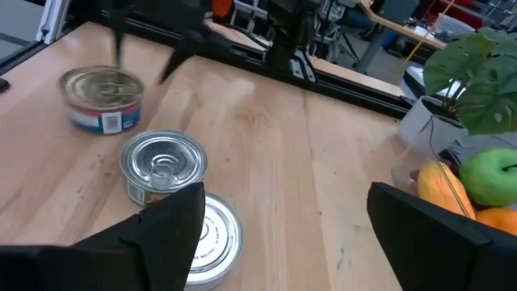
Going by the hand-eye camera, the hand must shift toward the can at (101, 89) up.
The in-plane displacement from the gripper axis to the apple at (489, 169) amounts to 11.7 inches right and 3.8 inches down.
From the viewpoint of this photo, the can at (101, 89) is 11.9 inches away.
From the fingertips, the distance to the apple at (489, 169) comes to 14.9 inches.
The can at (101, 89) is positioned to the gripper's left.
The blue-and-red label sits 11.6 inches from the camera.
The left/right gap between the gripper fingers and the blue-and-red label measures 7.6 inches left.
